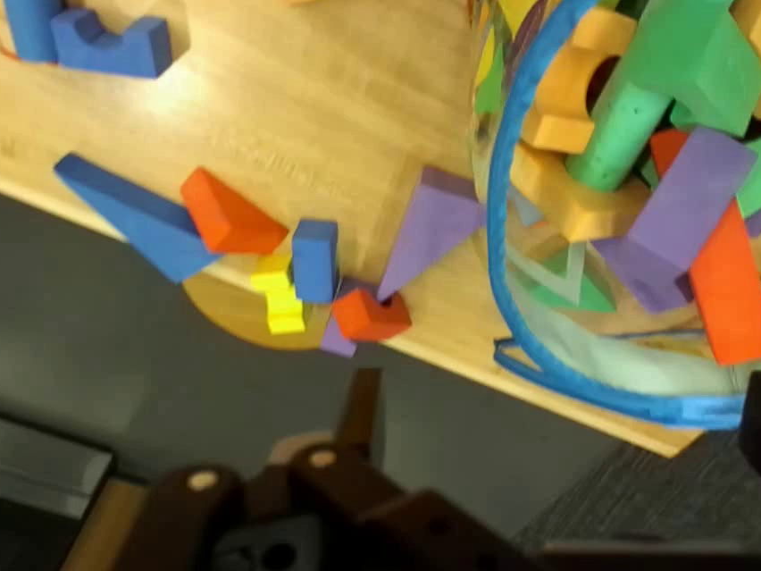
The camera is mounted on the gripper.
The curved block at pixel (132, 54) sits 19 in from the camera.
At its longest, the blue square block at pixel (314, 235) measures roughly 3 in.
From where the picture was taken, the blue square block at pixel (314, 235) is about 24 in away.
